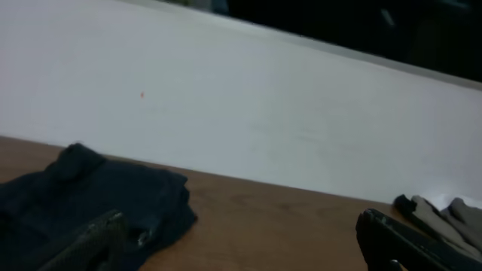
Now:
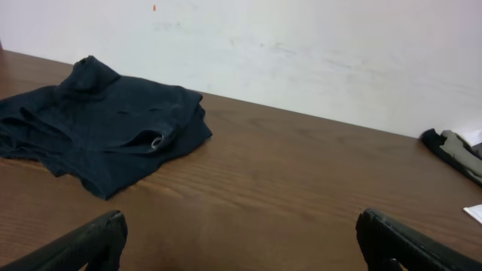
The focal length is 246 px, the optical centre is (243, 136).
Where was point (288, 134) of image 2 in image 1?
[271, 210]
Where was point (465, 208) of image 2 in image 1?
out of view
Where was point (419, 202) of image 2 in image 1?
out of view
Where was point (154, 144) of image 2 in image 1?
[140, 240]
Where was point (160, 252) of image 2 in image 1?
out of view
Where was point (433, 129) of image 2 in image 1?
[403, 195]
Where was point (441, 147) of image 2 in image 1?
[414, 213]
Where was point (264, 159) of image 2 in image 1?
[250, 243]
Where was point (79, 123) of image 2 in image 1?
[61, 219]
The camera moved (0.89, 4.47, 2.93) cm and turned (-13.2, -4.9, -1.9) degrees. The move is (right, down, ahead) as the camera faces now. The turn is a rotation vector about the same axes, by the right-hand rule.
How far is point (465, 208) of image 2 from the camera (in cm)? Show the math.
In image 1: out of view, so can't triangulate
Depth ≈ 42.6 cm
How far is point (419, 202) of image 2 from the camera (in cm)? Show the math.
In image 1: out of view, so can't triangulate
Depth ≈ 41.6 cm
